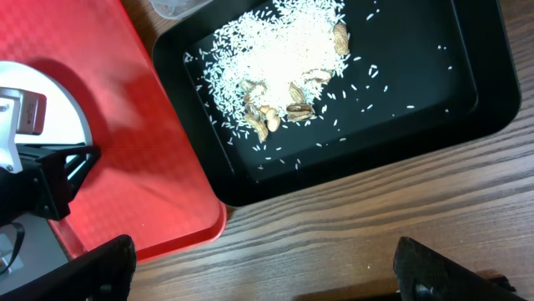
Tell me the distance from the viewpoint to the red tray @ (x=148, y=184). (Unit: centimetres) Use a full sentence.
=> The camera sees the red tray @ (x=148, y=184) at a depth of 35.6 centimetres.
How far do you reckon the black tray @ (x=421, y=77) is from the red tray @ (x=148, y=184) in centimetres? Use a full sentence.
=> The segment joining the black tray @ (x=421, y=77) and the red tray @ (x=148, y=184) has a length of 33.3 centimetres.
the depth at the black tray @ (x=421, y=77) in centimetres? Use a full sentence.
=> The distance between the lens and the black tray @ (x=421, y=77) is 23.7 centimetres.
